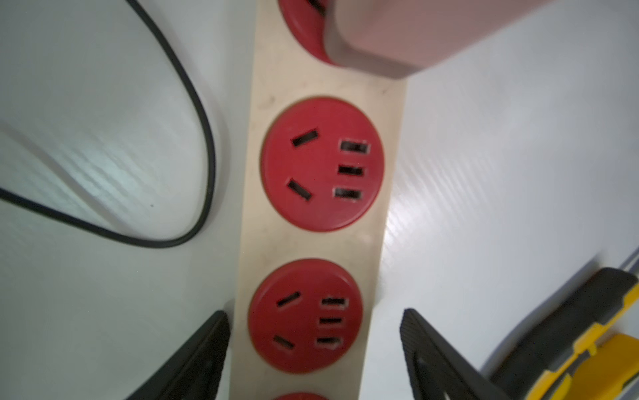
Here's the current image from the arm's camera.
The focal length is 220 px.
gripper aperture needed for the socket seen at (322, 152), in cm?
4.1 cm.
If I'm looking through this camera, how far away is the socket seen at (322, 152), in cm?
7.3 cm.
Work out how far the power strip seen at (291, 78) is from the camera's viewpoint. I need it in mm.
69 mm.
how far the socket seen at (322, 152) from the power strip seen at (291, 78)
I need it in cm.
2.3 cm.
